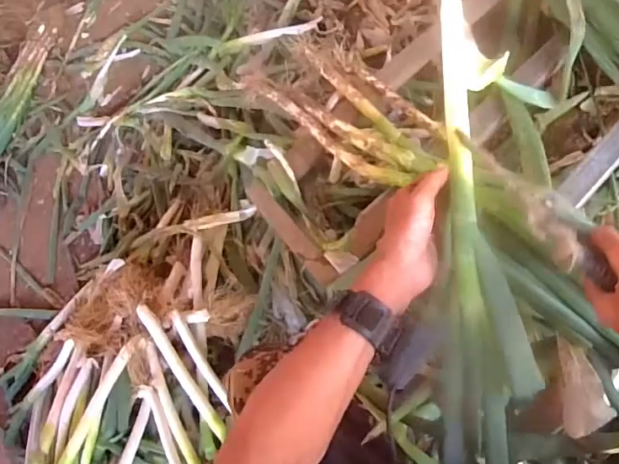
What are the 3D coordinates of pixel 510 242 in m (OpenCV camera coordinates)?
(0.233, 0.015, 0.574)

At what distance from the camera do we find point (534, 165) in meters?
0.636

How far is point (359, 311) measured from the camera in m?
0.453

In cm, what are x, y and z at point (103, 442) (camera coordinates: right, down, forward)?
(-40.5, 38.2, 84.6)

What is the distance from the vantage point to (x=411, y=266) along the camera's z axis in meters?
0.474

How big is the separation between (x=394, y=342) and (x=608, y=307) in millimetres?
193

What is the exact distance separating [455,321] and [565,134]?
2.121ft

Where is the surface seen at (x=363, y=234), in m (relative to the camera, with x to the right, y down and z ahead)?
(0.071, 0.003, 0.678)

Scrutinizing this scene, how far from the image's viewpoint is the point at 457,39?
0.532 meters

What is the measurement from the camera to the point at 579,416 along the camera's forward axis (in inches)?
19.89

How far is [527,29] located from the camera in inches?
40.52

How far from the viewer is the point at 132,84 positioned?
1486mm

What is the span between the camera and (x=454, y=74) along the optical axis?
0.524 meters

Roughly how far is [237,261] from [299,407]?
2.193ft

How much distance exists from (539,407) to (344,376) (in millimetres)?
242

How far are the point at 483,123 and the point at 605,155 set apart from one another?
7.14 inches

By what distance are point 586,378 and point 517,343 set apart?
0.340 feet

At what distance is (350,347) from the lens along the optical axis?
45.3 centimetres
